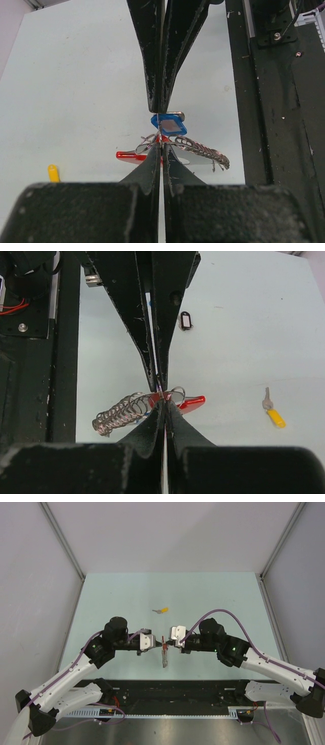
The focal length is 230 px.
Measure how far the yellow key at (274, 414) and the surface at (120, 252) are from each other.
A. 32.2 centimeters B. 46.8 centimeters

B. 46.8 centimeters

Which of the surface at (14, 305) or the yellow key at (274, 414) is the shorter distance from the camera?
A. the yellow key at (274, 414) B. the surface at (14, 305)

B. the surface at (14, 305)

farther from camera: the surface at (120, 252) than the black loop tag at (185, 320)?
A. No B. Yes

A. No

